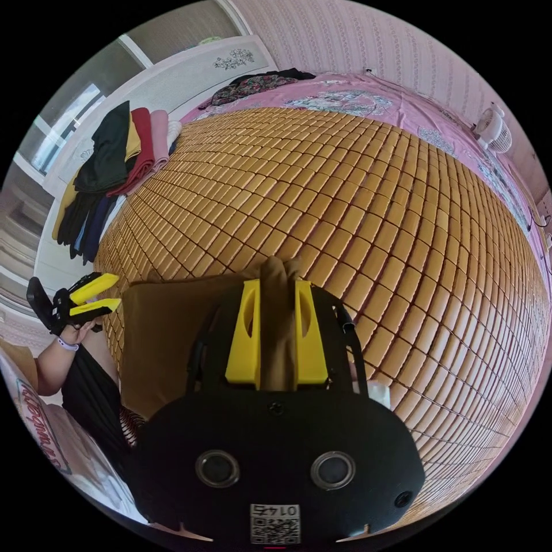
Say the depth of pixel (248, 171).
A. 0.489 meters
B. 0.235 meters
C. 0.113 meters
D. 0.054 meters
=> B
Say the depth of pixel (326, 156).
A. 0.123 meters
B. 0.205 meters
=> B
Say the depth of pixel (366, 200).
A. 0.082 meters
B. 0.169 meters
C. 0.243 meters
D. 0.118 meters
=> B
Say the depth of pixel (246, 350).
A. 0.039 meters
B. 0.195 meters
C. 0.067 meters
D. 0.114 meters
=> C
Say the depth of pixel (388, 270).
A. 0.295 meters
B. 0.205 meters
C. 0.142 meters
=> C
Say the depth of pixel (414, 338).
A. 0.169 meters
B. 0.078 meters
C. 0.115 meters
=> C
